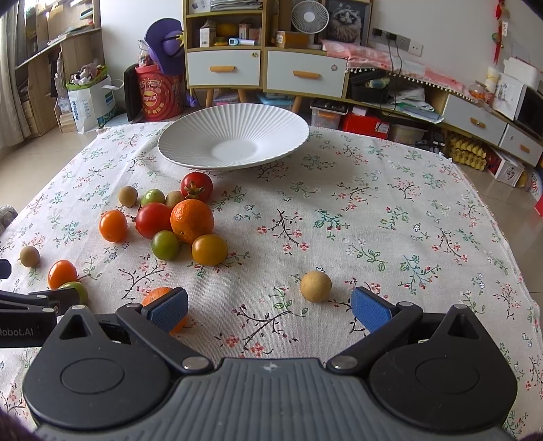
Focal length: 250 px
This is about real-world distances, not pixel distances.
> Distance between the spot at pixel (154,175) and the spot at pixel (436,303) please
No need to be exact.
It's about 0.37 m.
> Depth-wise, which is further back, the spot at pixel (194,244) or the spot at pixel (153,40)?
The spot at pixel (153,40), by depth.
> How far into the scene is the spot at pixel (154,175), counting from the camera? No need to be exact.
Somewhere near 0.31 m.
